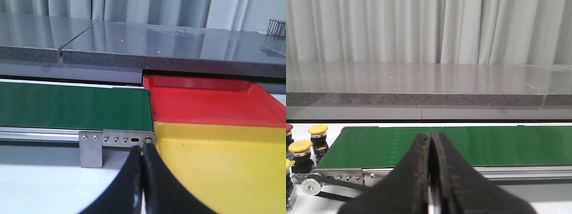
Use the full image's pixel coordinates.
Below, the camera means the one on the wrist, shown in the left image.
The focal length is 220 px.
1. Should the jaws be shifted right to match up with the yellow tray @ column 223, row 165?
yes
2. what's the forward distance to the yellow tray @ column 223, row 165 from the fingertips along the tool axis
20.9cm
